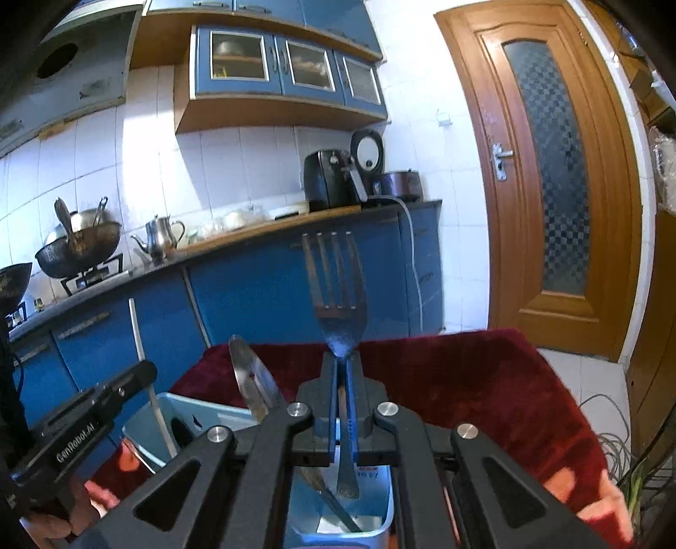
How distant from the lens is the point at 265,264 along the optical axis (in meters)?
0.66

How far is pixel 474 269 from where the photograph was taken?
1262 millimetres

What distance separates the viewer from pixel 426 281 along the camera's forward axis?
1.29 m

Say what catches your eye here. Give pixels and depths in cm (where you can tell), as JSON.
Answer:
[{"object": "metal fork", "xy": [338, 292]}, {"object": "knife", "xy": [249, 376], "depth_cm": 14.2}, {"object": "utensil holder", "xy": [382, 513]}, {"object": "dark red plush cloth", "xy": [465, 380], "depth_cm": 28.2}]

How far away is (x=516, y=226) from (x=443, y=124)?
647 mm

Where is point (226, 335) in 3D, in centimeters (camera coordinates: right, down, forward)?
(-28.2, 10.6, 60.4)

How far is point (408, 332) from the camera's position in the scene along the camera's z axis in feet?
3.99

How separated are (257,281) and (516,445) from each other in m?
0.64

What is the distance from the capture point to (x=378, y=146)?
1.32 metres

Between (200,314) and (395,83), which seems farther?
(395,83)

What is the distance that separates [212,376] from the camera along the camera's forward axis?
1.241 feet

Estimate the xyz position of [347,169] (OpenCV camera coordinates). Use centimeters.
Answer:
(3.9, -53.0, 101.9)

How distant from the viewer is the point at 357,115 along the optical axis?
114.5cm

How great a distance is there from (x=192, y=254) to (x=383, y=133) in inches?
52.65

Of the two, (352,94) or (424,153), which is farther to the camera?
(424,153)

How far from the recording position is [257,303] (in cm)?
65.8

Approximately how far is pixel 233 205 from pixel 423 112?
1110 mm

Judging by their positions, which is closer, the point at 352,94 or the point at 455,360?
the point at 455,360
